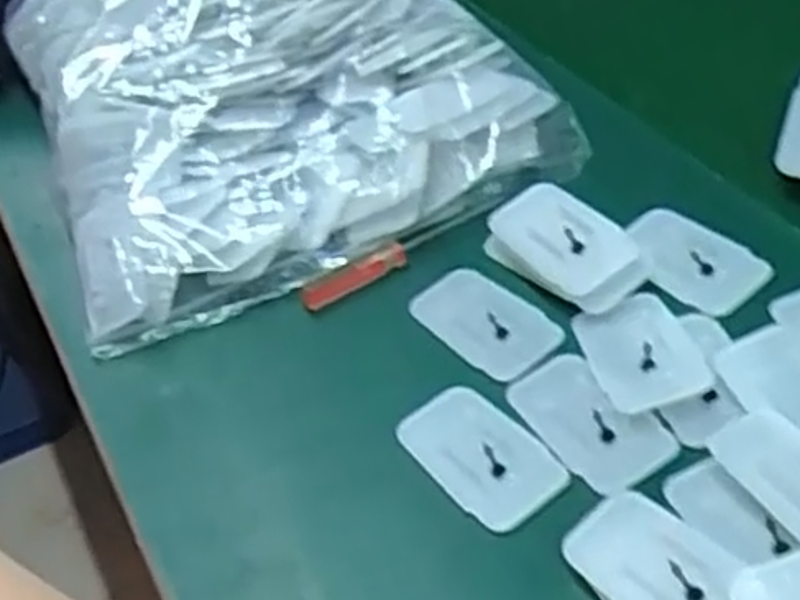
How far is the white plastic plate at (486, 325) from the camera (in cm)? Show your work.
Edge pixels: (434, 283), (538, 364)
Real span: about 6.4 cm
Apparent span = sqrt((538 - 434)^2 + (364 - 283)^2) = 132 px
Focal length: about 1030 px
Distance = focal length * real span / apparent span = 1030 * 6.4 / 132 = 49.9 cm
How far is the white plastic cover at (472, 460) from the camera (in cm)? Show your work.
Edge pixels: (427, 402), (537, 511)
Real span: about 6.6 cm
Apparent span = sqrt((537 - 427)^2 + (511 - 402)^2) = 155 px
Distance = focal length * real span / apparent span = 1030 * 6.6 / 155 = 43.9 cm
